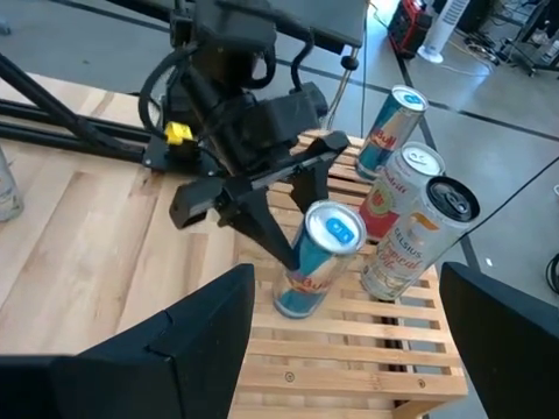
Prompt: Could you work out how far sideways the hand must move to line up with the white can at pixel <429, 228>?
[A] right: 92mm
[B] left: 92mm
Response: [A] right: 92mm

Prompt: What distance separates the red can at pixel <416, 164> from the camera?
[A] 426mm
[B] 225mm
Response: [A] 426mm

Prompt: Which direction and how far sideways to align the fingertips with the red can at pixel <416, 164>?
[A] right: 103mm
[B] left: 103mm
Response: [A] right: 103mm

Prompt: Quick check: fingertips to the white can at pixel <429, 228>, along the approach axis, how far?
[A] 105mm
[B] 51mm
[C] 218mm
Response: [C] 218mm

